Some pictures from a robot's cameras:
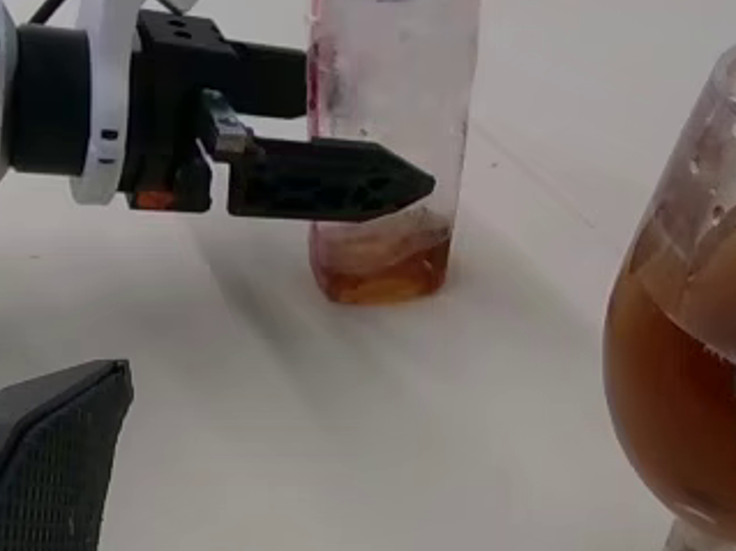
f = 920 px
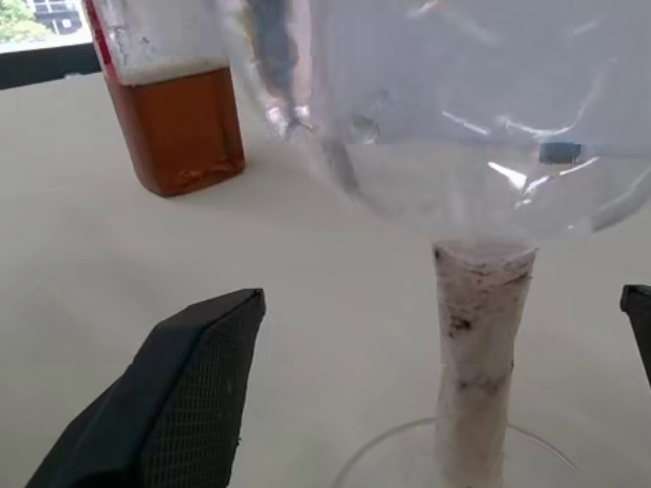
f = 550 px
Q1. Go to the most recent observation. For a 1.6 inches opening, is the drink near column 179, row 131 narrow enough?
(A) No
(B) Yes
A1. (A)

